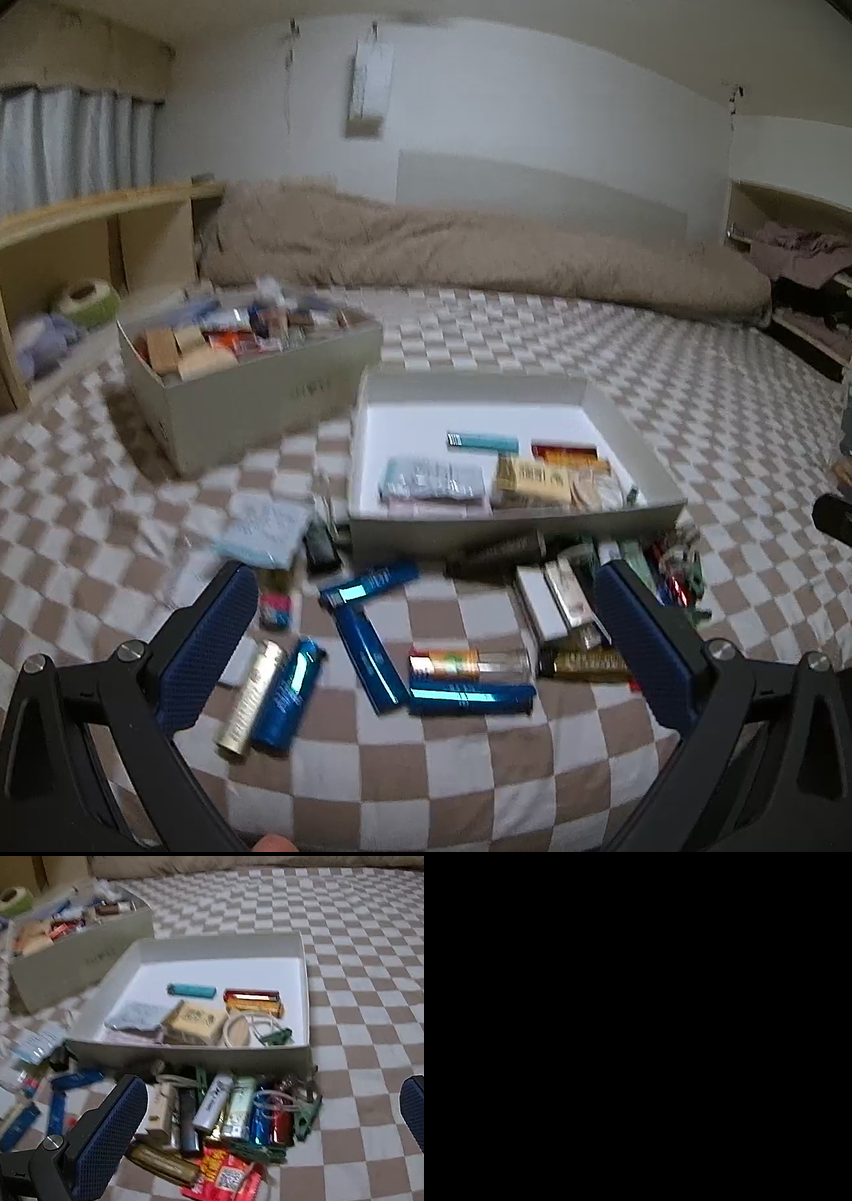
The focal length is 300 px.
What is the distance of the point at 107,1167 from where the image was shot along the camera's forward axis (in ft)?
0.28

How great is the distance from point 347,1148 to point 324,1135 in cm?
2.6

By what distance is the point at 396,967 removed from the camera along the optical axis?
1.424 ft

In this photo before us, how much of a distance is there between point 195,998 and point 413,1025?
0.32 m

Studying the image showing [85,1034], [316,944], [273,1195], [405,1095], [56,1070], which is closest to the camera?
[405,1095]

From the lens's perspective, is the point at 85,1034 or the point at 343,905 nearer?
the point at 85,1034

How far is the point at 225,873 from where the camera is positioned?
0.95 meters

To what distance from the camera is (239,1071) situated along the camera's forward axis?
32.8 centimetres

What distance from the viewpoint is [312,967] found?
1.554 ft

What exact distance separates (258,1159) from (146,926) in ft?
1.58

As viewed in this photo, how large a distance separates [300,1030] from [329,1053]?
5.2 centimetres

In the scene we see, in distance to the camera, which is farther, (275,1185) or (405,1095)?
(275,1185)

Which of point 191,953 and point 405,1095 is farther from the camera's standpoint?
point 191,953

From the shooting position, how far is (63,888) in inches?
40.36

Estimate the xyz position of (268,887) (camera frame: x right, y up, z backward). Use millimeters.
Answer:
(153, 406, -785)

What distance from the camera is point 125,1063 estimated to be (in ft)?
1.20

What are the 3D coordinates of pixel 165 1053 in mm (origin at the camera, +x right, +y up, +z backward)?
(-52, -28, -333)

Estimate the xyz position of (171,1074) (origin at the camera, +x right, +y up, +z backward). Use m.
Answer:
(-0.046, -0.052, -0.334)

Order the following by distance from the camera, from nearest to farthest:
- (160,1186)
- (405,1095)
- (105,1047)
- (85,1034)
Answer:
(405,1095), (160,1186), (105,1047), (85,1034)

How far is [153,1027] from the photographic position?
39.9 cm

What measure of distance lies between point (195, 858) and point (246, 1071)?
36.47 inches

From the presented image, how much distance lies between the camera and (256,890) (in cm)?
77.5

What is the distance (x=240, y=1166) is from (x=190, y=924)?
1.874ft
